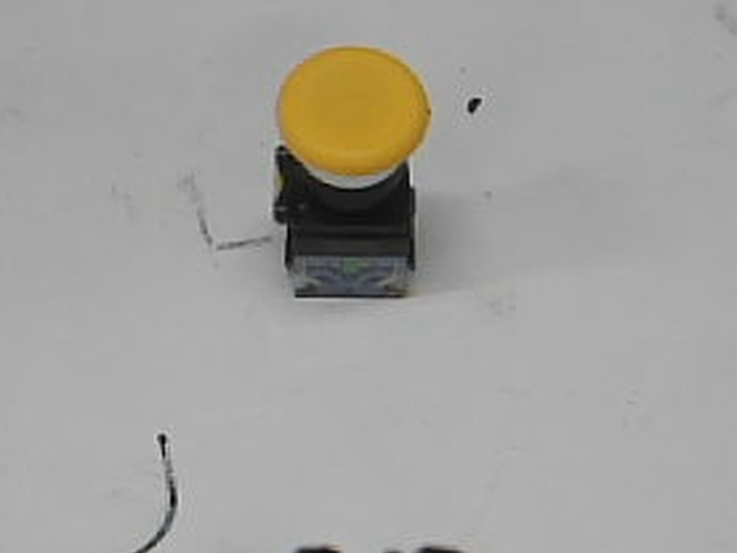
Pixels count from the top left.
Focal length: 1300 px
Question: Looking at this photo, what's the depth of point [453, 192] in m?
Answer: 0.397

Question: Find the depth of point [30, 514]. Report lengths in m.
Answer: 0.343

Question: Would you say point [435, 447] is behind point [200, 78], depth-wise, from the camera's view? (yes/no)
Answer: no

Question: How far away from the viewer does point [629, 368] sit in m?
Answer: 0.369

